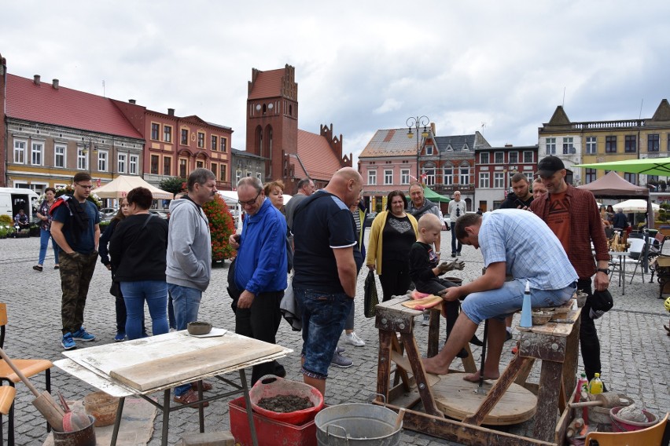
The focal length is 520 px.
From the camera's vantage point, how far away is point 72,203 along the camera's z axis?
5758 millimetres

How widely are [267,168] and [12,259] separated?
173 ft

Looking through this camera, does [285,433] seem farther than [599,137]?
No

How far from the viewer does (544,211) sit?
469cm

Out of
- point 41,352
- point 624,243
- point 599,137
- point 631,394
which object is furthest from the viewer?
point 599,137

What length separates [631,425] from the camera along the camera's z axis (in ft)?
10.3

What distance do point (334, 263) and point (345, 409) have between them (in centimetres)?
95

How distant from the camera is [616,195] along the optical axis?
15.4 metres

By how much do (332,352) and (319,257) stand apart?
69cm

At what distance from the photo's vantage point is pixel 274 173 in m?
66.7

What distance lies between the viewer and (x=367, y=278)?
606cm

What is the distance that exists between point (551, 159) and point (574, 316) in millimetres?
1499

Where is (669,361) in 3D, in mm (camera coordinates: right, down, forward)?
(3504, 1453, 5492)

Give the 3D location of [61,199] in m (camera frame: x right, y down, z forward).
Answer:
(-2.95, -0.25, 5.66)

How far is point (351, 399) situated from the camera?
436 cm

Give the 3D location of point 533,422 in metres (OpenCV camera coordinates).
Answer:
(1.37, 1.38, 3.61)

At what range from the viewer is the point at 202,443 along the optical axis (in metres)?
2.82

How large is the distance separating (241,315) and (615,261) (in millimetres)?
13081

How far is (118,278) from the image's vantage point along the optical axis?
4828 mm

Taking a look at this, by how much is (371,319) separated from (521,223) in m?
4.24

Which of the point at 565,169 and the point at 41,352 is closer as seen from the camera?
the point at 565,169

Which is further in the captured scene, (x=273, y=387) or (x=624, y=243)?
(x=624, y=243)

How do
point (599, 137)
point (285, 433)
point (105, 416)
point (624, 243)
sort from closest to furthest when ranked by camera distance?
point (285, 433)
point (105, 416)
point (624, 243)
point (599, 137)
